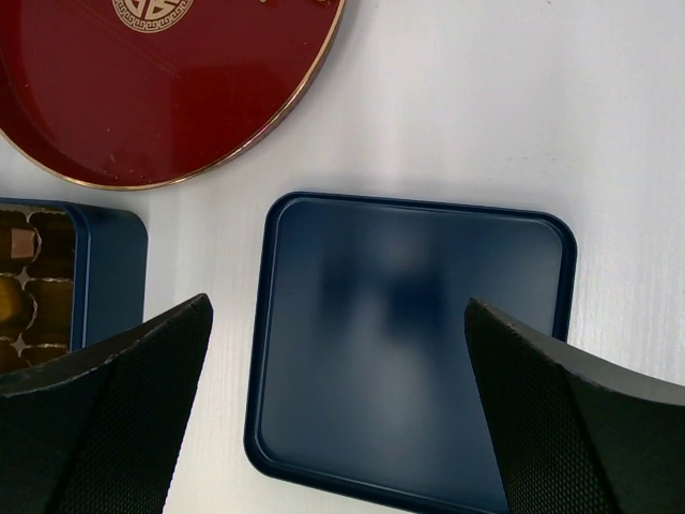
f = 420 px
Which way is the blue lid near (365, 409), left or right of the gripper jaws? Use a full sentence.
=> The blue lid near (365, 409) is positioned to the gripper's right.
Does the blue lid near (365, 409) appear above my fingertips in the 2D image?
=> No.
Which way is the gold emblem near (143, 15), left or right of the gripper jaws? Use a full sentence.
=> The gold emblem near (143, 15) is positioned to the gripper's left.
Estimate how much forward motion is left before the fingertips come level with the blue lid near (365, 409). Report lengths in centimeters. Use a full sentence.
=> Measured along the approach axis, the fingertips are short of the blue lid near (365, 409) by 1.4 cm.
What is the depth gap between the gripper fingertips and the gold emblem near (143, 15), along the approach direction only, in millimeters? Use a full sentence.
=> Counting only the direction the gripper points, the gold emblem near (143, 15) is ahead of the jaw tips by 239 mm.
